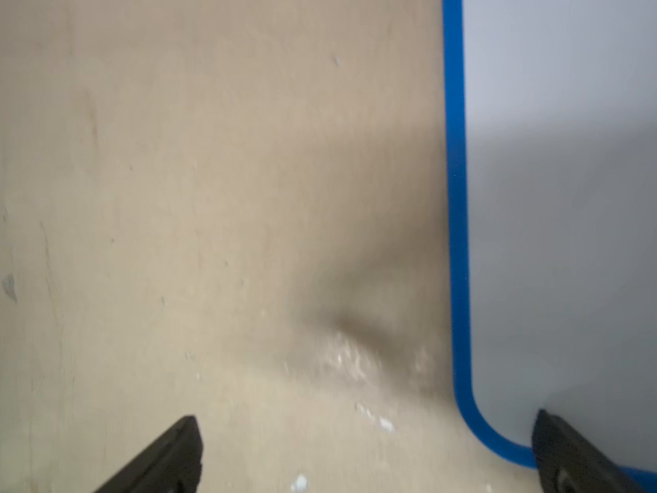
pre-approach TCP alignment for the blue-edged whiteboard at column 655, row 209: 7 centimetres to the right; 6 centimetres up
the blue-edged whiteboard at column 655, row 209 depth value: 9 centimetres
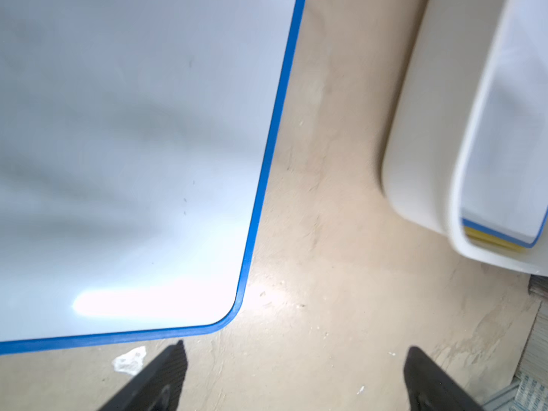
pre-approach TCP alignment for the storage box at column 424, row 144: 8 centimetres to the right; 5 centimetres up
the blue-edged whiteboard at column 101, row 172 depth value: 12 centimetres
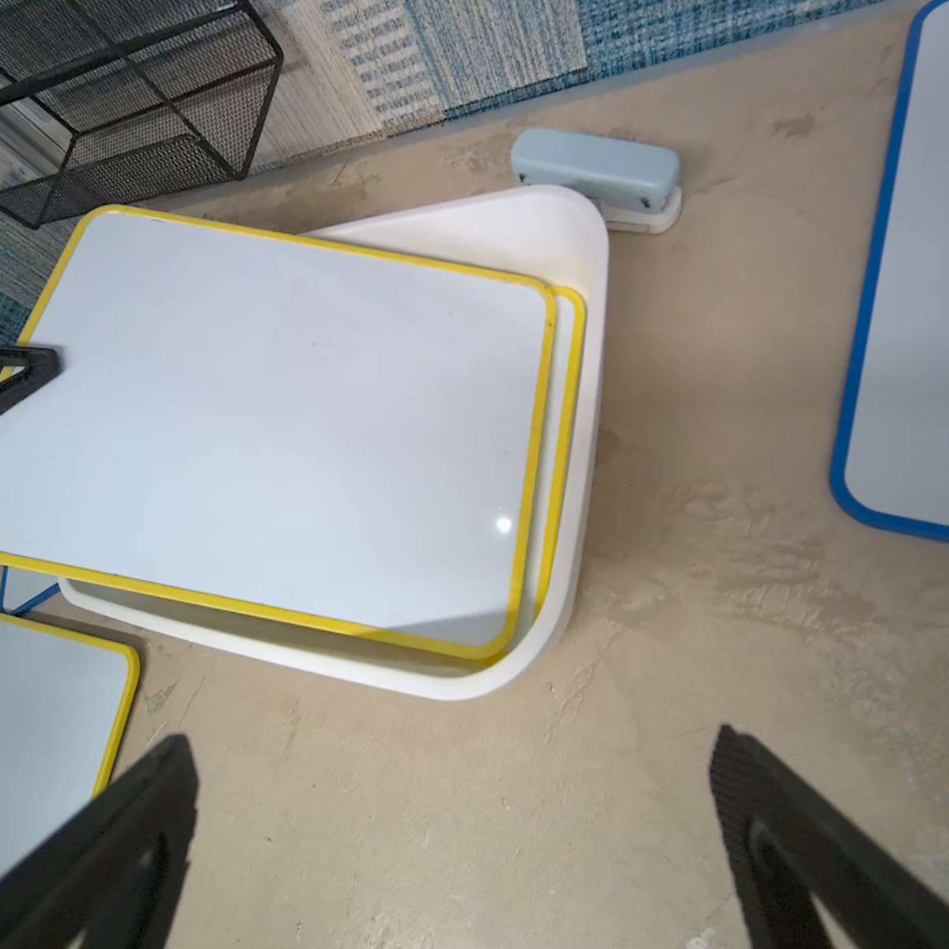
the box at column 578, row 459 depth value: 23 centimetres
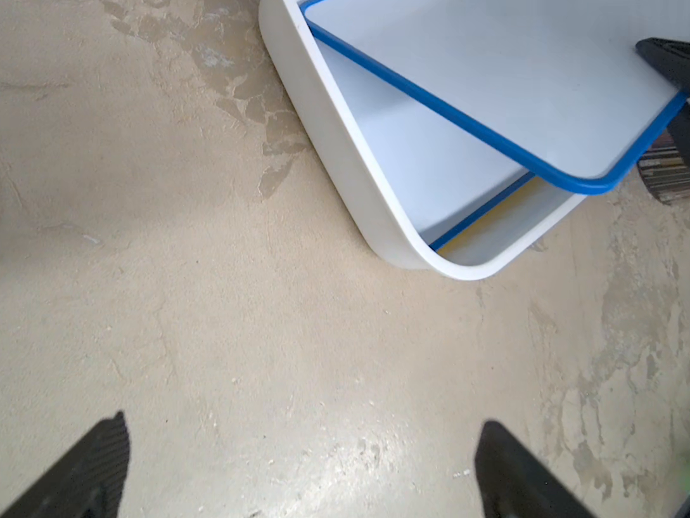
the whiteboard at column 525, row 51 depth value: 27 centimetres
